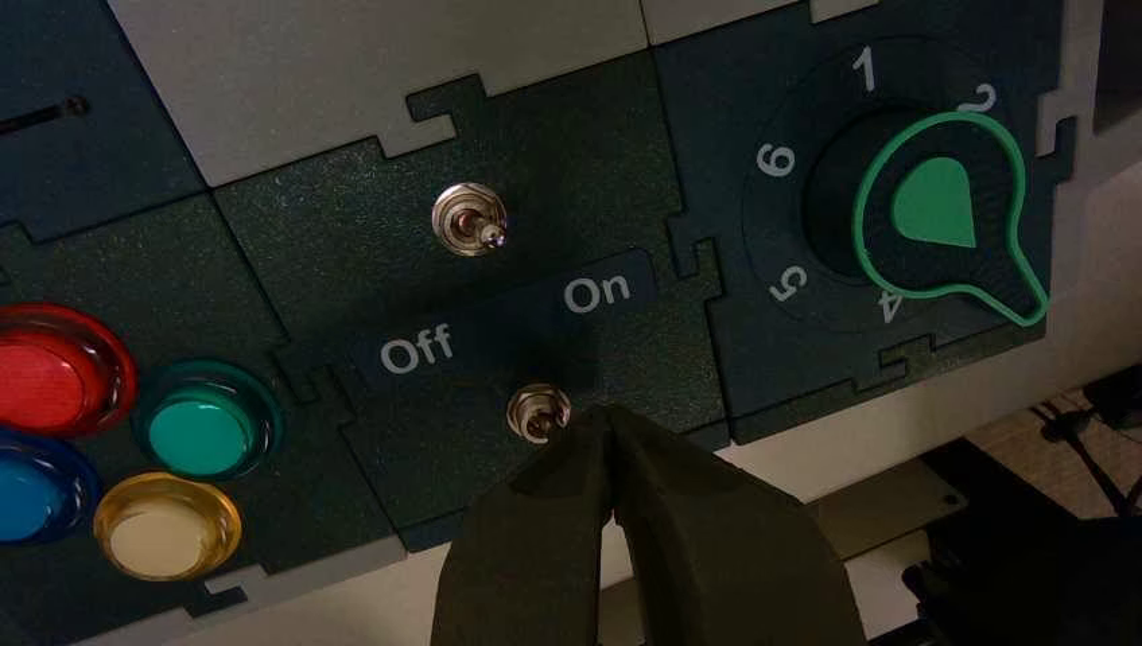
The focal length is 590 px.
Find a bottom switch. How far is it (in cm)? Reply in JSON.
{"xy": [539, 412], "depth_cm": 15.3}
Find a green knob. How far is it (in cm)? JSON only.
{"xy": [944, 207], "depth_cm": 12.8}
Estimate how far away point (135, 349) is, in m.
0.132
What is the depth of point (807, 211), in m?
0.144
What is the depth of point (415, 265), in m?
0.136
